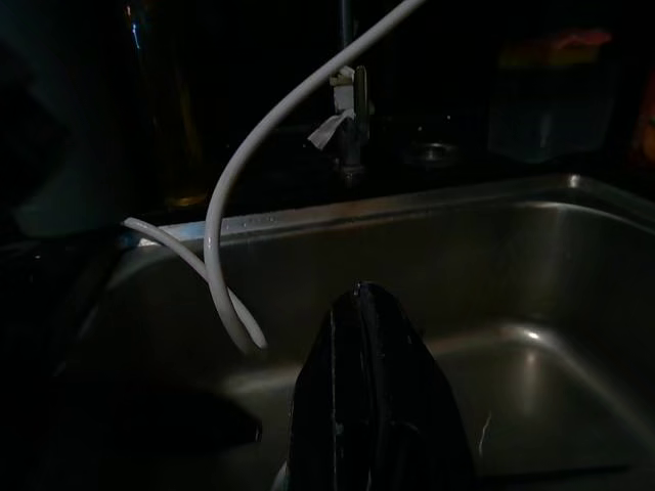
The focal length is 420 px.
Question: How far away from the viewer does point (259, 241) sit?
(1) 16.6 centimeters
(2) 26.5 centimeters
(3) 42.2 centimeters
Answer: 3

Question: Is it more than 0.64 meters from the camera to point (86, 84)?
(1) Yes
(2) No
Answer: 2

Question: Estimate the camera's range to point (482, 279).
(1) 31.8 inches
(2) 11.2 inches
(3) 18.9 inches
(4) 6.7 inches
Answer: 3

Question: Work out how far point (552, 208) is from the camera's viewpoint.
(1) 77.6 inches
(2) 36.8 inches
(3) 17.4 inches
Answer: 3

